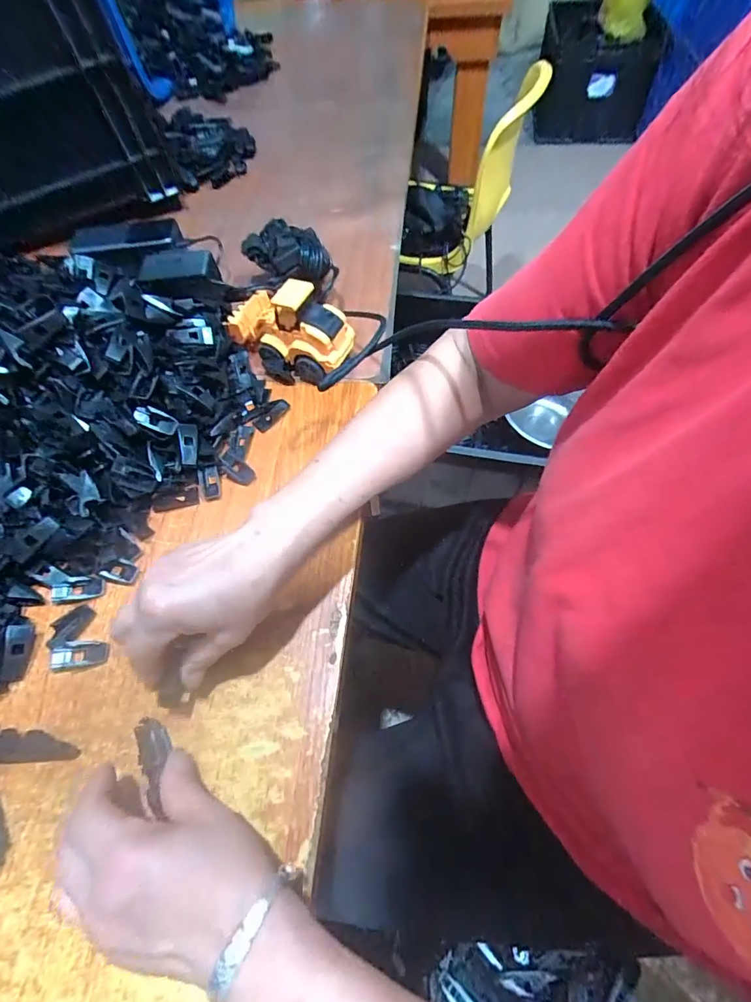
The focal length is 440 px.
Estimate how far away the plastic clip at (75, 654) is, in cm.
35.1
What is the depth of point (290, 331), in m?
0.424
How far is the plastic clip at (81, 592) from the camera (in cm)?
37.7
